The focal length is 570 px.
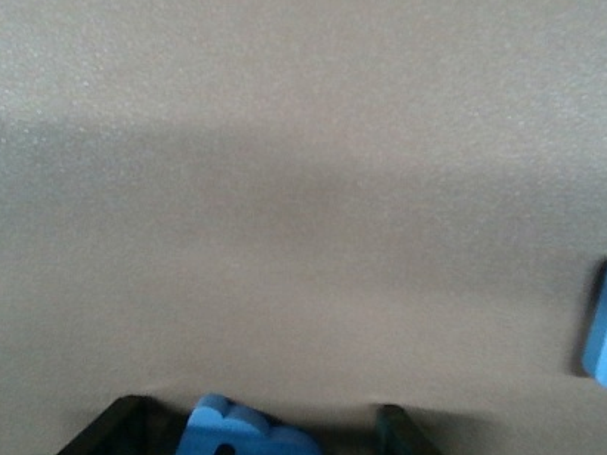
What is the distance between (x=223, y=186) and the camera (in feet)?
0.456

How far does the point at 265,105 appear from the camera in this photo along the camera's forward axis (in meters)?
0.136

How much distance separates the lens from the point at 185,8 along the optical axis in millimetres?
134

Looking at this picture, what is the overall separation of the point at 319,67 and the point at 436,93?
2.8 centimetres

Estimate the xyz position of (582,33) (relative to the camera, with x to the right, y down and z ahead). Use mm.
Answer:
(65, -45, 131)

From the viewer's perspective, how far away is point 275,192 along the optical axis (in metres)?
0.139

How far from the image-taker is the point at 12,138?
139mm

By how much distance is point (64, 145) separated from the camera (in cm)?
13.9

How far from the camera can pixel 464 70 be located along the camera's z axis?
0.133 metres

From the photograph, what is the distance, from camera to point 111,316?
0.144m

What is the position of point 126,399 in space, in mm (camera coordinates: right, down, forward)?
(-46, 45, 148)

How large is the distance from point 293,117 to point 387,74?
24mm

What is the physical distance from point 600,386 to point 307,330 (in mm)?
74

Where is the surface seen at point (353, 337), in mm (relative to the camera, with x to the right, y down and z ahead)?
(12, 27, 143)

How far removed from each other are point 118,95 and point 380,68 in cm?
6.3

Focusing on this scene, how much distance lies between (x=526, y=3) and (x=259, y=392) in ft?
0.372

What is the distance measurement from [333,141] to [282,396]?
6.5 centimetres

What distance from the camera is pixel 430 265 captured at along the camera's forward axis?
140 mm
